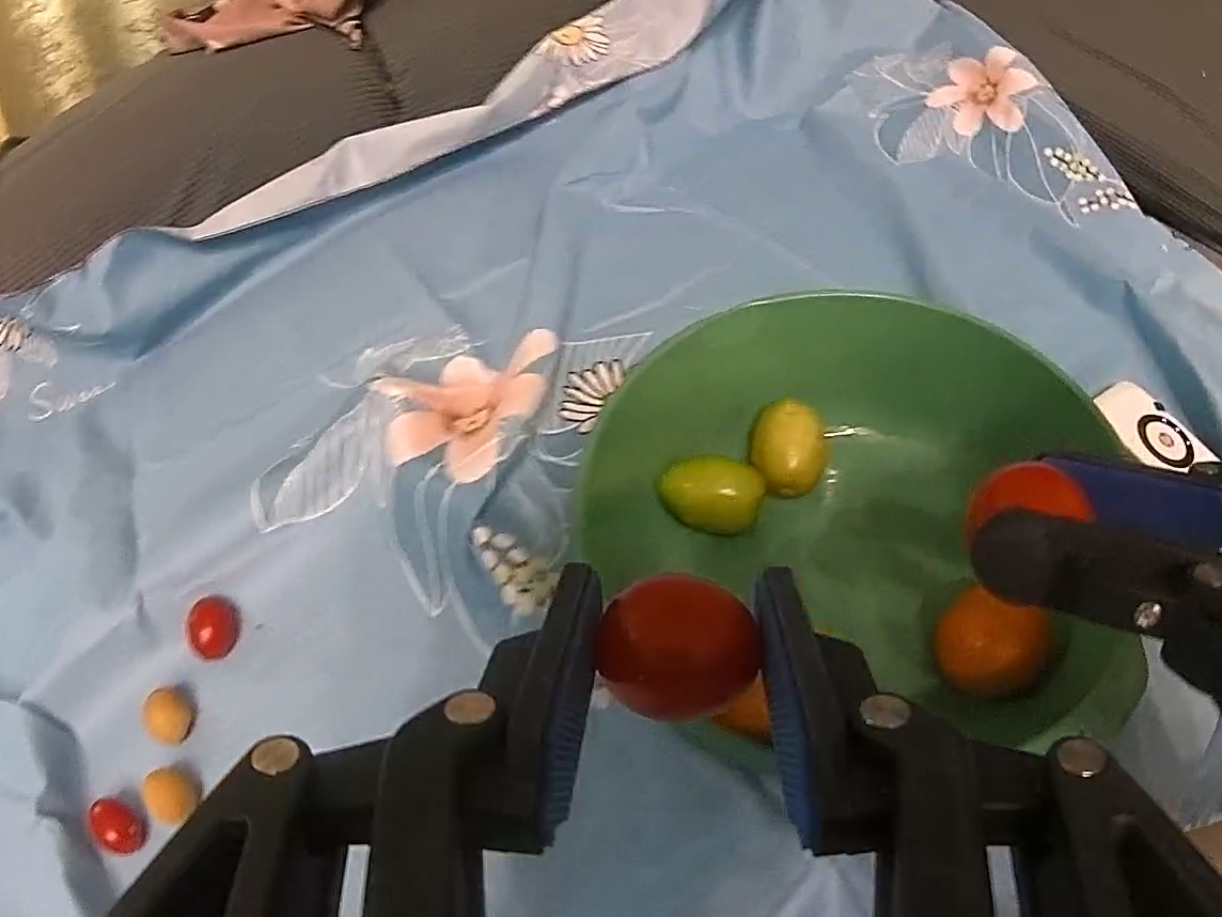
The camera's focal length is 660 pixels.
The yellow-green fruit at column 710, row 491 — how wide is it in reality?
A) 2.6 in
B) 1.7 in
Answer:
B)
